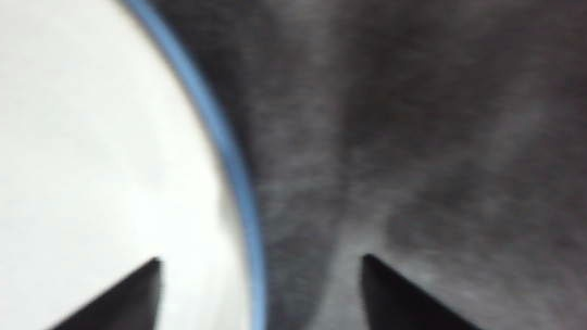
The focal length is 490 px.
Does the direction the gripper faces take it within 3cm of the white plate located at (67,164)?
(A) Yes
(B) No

(B) No

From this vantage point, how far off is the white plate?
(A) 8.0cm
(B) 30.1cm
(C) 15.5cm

(C) 15.5cm

